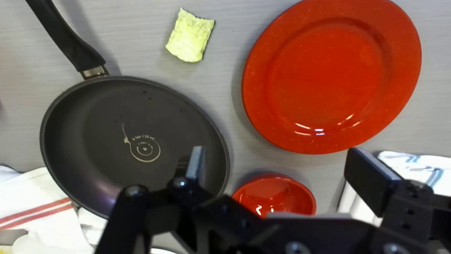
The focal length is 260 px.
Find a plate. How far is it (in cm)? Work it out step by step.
Pixel: (331, 77)
Endpoints: (242, 77), (418, 77)
Span in the image = 418 - 242 = 176 px
True span ≈ 26.0 cm
Distance = focal length · true span / span in the image = 260 · 26.0 / 176 = 38.4 cm
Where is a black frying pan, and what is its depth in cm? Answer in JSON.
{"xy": [130, 140], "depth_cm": 47.7}
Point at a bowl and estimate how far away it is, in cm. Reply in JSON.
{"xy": [276, 197], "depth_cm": 53.8}
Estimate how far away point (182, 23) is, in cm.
36.4
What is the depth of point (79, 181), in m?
0.49
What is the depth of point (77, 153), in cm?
48.9
